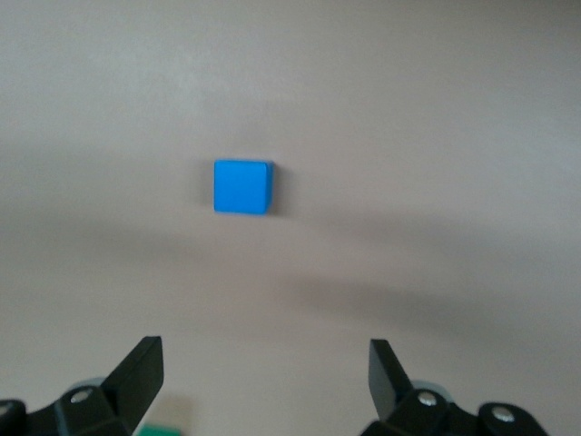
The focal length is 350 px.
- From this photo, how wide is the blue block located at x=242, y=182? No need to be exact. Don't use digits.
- fifty-three millimetres
